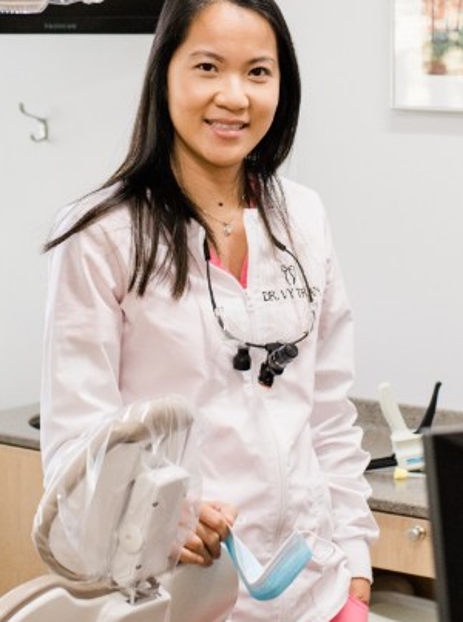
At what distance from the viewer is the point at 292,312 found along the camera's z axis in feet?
6.01

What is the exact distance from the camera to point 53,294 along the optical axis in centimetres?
172

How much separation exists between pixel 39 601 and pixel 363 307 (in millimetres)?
1731

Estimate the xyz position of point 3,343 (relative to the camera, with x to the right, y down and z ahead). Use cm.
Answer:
(-55, 8, 353)

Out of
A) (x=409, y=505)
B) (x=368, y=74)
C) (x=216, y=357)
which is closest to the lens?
(x=216, y=357)

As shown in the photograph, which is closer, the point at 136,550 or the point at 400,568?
the point at 136,550

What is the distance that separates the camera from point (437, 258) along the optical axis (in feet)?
9.33

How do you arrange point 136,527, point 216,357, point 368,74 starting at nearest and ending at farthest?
point 136,527 → point 216,357 → point 368,74

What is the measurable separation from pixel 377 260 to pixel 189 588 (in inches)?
61.0

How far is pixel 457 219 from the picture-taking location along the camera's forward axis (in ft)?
9.22

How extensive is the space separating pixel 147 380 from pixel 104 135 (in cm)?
161

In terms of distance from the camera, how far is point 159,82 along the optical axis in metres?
1.82

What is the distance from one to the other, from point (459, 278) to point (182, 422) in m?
1.56

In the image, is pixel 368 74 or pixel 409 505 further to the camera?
pixel 368 74

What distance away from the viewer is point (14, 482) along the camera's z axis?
291cm

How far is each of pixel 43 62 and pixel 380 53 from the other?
86cm

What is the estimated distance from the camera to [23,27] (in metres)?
2.95

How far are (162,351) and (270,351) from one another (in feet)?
0.46

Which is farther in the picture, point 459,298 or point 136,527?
point 459,298

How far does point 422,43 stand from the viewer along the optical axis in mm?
2773

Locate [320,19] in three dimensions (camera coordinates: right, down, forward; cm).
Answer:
(18, -59, 292)

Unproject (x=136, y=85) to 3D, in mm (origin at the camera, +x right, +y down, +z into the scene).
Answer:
(-210, -499, 3204)

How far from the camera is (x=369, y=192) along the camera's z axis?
2.91 metres
